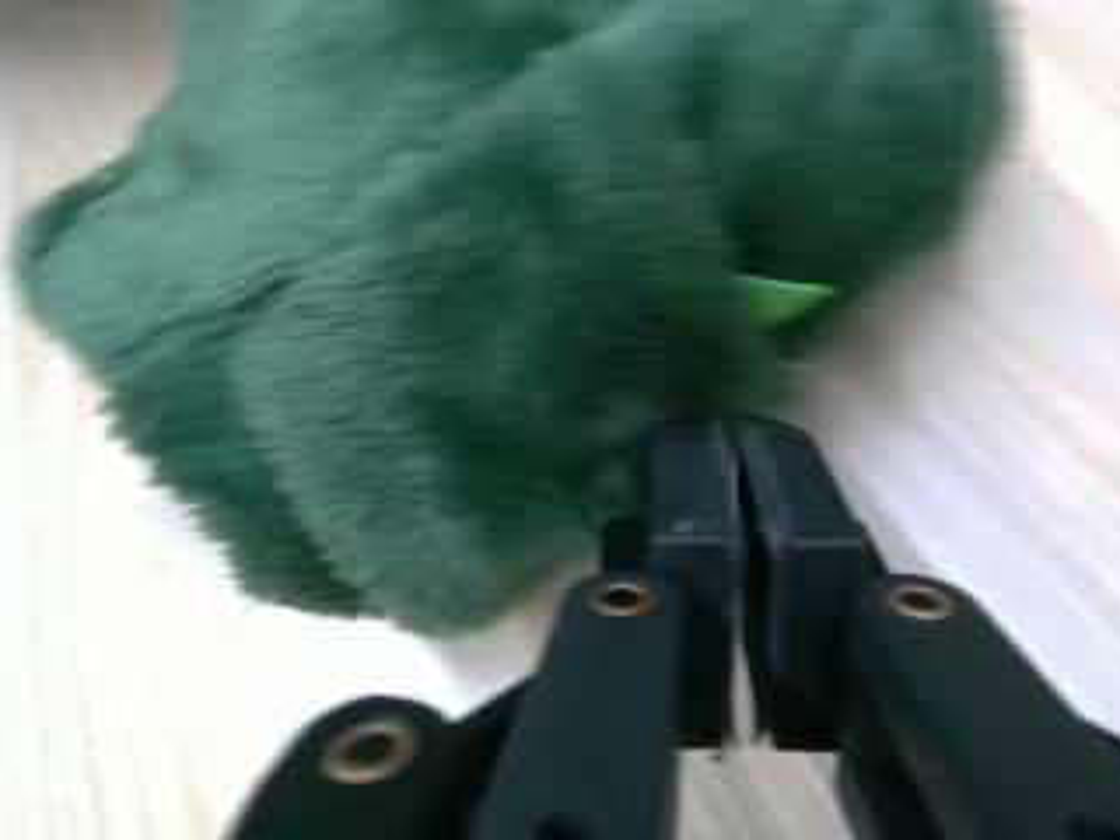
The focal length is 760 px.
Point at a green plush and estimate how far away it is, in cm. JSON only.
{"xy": [390, 288], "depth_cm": 8.4}
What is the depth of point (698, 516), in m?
0.077
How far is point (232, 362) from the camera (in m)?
0.084
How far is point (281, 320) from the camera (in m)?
0.084
